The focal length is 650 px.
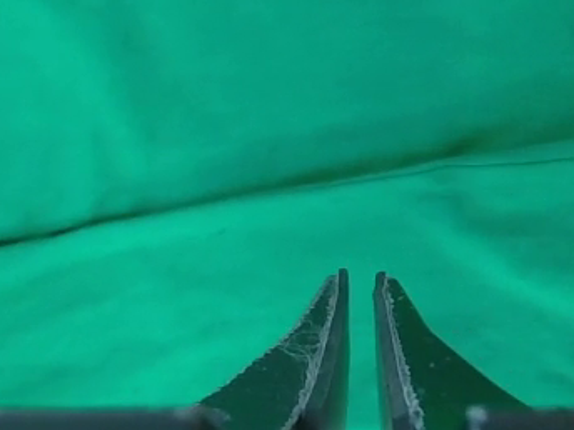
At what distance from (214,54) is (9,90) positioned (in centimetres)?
7.4

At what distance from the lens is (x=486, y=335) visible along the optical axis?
0.727 ft

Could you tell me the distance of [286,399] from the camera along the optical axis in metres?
0.087

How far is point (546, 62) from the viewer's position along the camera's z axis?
0.194 metres

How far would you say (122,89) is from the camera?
227 millimetres

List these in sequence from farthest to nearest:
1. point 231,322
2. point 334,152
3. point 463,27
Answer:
point 231,322 → point 334,152 → point 463,27

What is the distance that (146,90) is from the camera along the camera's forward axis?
0.740 ft

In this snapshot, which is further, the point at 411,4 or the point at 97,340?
the point at 97,340

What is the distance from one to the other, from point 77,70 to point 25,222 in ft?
0.193

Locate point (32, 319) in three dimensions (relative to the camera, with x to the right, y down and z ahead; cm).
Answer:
(-9.4, 3.9, 25.7)

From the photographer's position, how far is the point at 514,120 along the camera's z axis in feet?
0.657

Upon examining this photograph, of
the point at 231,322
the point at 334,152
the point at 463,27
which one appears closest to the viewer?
the point at 463,27

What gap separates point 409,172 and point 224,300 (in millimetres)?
82

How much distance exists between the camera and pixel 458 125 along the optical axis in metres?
0.205

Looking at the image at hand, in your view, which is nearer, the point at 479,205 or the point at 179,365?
the point at 479,205

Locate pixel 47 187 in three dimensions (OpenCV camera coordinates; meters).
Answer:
(-0.083, -0.010, 0.241)

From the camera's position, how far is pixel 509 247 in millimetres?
212

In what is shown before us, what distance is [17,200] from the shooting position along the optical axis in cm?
24.5

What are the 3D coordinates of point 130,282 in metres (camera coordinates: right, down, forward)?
(-0.055, 0.024, 0.244)

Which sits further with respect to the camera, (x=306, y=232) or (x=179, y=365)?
(x=179, y=365)

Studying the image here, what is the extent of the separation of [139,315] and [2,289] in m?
0.053

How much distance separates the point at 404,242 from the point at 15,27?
0.150 m

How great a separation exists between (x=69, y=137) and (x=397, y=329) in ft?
0.537
